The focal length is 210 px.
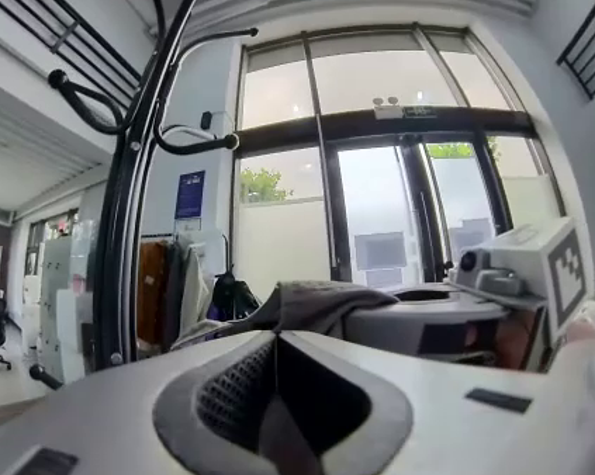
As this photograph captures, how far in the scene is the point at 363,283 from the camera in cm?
170.4

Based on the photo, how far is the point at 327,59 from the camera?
7.275 feet

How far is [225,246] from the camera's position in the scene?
1480 millimetres

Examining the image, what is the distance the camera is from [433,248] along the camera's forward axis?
164.2cm

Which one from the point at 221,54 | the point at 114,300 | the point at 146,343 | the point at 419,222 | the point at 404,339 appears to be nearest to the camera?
the point at 404,339

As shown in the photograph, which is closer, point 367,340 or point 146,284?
point 367,340

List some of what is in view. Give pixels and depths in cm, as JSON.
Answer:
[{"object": "cap", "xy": [317, 300], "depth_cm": 12.6}]

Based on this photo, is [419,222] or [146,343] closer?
[146,343]

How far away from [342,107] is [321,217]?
1251 millimetres

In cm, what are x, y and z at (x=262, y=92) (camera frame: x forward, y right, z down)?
(227.9, -40.9, -182.6)

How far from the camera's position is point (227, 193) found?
188.1 centimetres

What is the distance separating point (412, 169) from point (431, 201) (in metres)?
0.34

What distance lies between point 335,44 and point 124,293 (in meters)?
3.49

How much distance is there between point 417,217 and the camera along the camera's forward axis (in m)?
1.71

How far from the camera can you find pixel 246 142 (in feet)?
6.69

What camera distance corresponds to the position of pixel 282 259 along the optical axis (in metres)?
1.84

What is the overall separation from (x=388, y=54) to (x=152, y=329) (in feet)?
12.66

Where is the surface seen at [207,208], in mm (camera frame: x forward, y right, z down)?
(1691, -767, -244)
